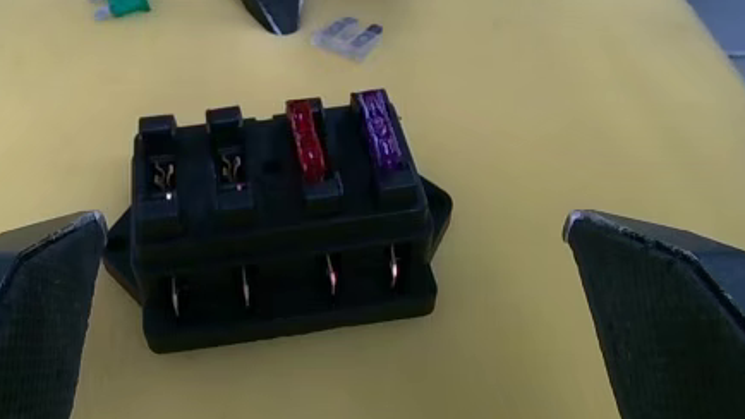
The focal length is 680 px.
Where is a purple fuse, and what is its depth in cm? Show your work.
Location: (381, 138)
Edges: (369, 92), (391, 171)
Apparent span = sqrt((391 - 369)^2 + (171 - 92)^2) = 82 px
Actual span ≈ 1.8 cm
Depth = focal length * actual span / apparent span = 680 * 1.8 / 82 = 14.9 cm
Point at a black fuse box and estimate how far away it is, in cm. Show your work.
Location: (290, 224)
Edges: (264, 120), (290, 334)
Apparent span = sqrt((290 - 264)^2 + (334 - 120)^2) = 216 px
Actual span ≈ 4.7 cm
Depth = focal length * actual span / apparent span = 680 * 4.7 / 216 = 14.8 cm
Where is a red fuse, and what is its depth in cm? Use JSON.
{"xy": [301, 121], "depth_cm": 14.5}
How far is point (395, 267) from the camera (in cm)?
14.4
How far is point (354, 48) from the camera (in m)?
0.21
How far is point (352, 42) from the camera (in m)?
0.21
